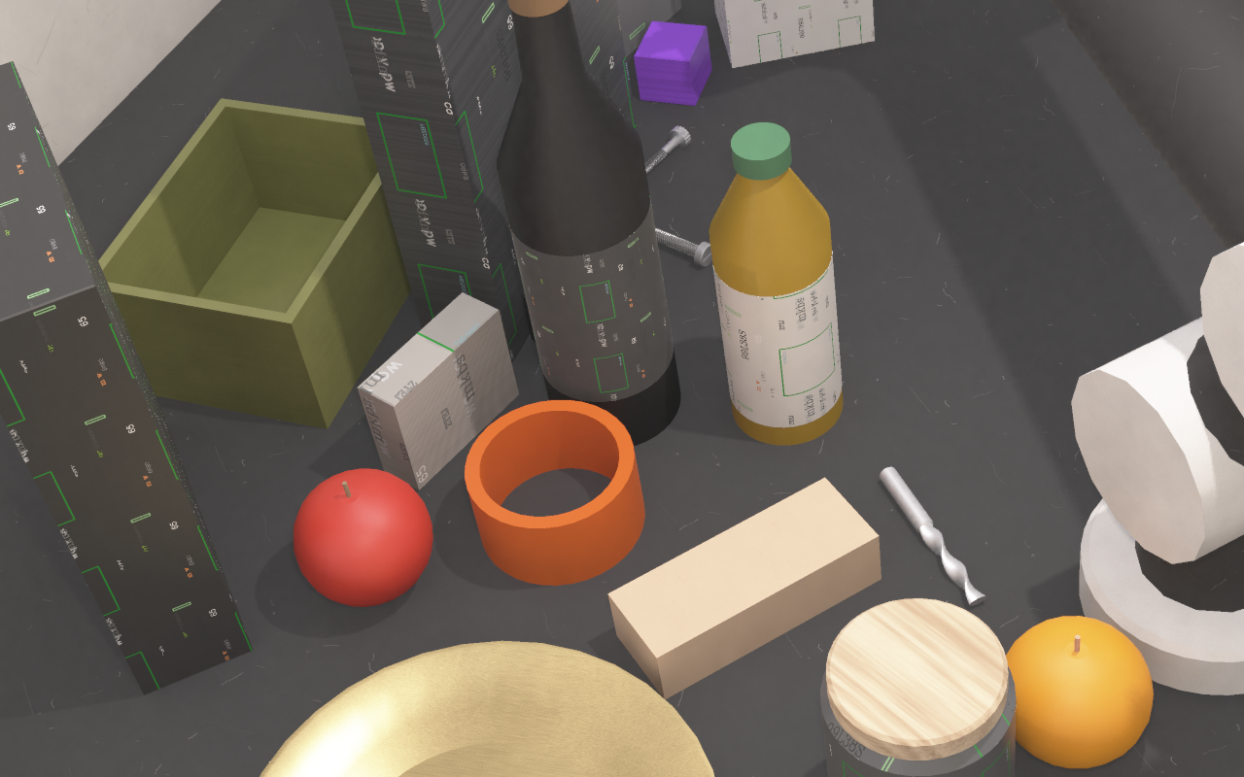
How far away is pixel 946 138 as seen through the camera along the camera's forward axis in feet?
4.284

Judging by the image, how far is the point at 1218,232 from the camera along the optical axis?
857mm

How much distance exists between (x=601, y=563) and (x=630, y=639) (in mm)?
62

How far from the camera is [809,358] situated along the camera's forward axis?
1.096 meters

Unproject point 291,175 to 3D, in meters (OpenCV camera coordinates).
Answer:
(-0.213, -0.137, 1.308)

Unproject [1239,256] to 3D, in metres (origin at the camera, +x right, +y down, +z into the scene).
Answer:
(0.235, -0.050, 0.774)

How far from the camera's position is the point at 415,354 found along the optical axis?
1.128m

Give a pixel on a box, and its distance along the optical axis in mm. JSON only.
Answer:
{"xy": [99, 425], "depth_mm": 947}

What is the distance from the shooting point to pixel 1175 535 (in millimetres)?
919

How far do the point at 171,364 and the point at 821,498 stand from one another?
15.90 inches

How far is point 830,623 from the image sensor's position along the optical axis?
1.052 meters

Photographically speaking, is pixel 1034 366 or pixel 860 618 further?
pixel 1034 366

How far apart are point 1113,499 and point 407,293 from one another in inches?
19.27

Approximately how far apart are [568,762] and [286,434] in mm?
301

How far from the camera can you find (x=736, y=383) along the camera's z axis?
1.125 m

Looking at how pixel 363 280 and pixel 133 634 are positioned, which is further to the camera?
pixel 363 280

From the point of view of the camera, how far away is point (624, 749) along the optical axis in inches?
39.41

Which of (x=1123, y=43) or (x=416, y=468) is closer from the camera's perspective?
(x=1123, y=43)

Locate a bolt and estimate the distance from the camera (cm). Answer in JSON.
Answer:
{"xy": [676, 141], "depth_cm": 132.5}
